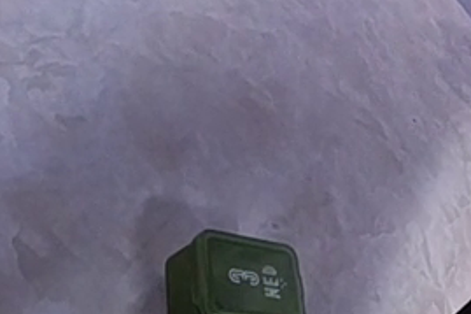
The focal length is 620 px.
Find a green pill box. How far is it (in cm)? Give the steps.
Pixel: (237, 279)
Edges: (166, 283), (299, 276)
Span in the image = √((299 − 166)² + (283 − 276)²) = 133 px
Actual span ≈ 4.3 cm
Distance = focal length × actual span ÷ span in the image = 620 × 4.3 ÷ 133 = 20.0 cm
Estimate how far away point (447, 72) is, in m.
0.432
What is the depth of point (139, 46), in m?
0.254
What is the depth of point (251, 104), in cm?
27.6
